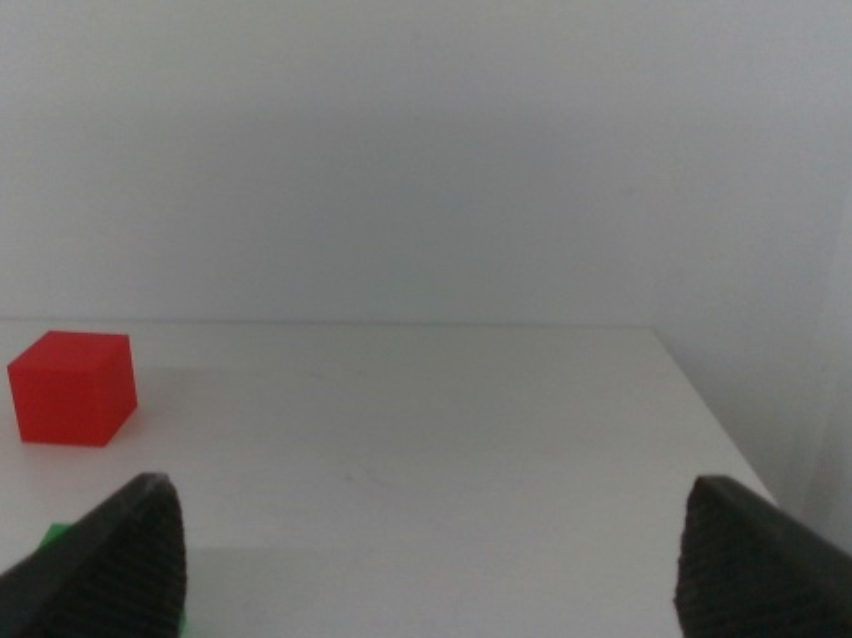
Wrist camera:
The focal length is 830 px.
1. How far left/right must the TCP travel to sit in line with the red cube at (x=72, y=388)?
198 millimeters left
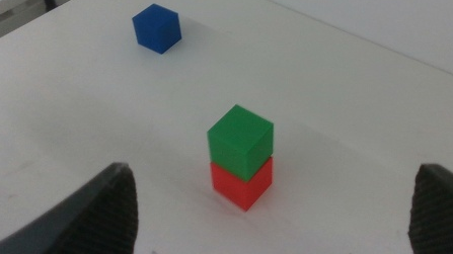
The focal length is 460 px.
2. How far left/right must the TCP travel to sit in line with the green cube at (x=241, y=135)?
18 millimeters left
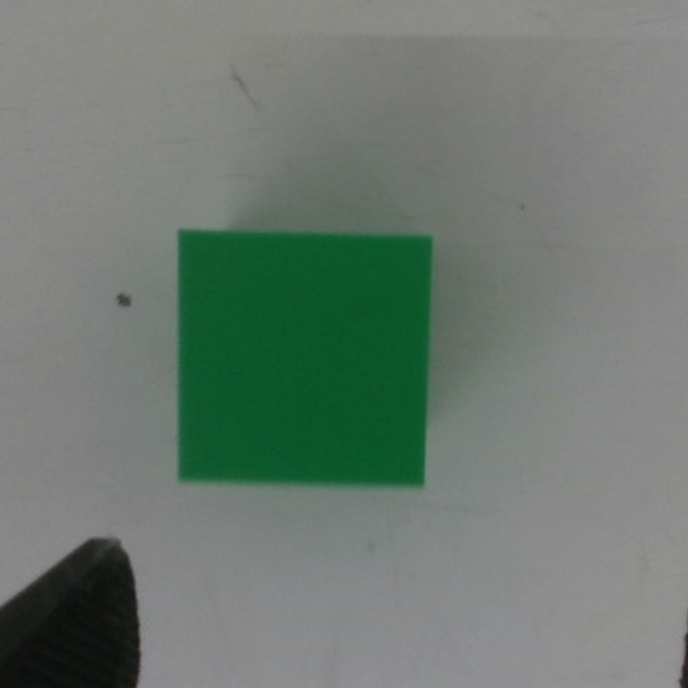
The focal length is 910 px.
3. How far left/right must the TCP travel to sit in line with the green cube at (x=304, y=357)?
19 millimeters left
